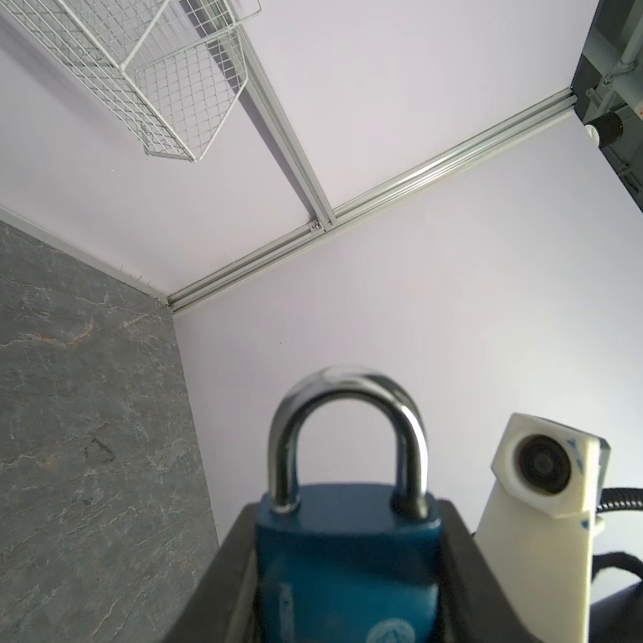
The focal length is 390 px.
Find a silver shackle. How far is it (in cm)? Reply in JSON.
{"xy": [341, 381], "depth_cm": 7.2}
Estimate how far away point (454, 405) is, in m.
0.714
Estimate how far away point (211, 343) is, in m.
0.831
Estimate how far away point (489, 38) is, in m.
0.620
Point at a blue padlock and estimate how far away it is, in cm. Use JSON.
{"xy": [345, 540], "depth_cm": 7.1}
